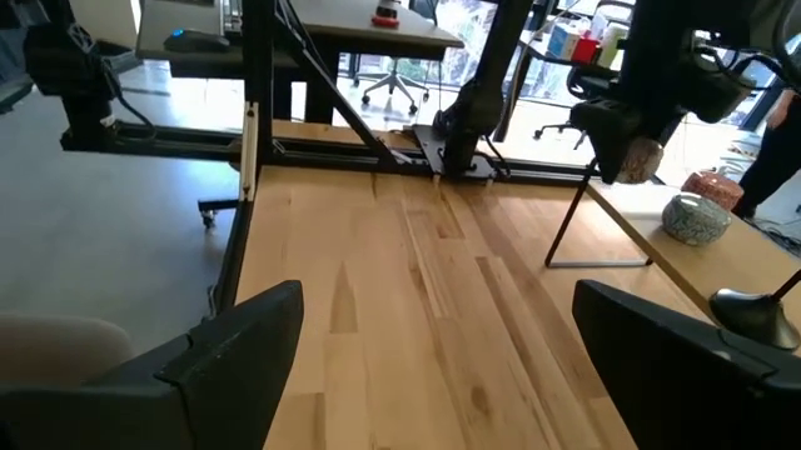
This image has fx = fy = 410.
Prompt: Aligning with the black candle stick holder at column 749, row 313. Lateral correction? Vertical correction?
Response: right 28.4 centimeters and down 13.9 centimeters

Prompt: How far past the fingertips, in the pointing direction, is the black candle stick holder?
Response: 20.2 centimeters

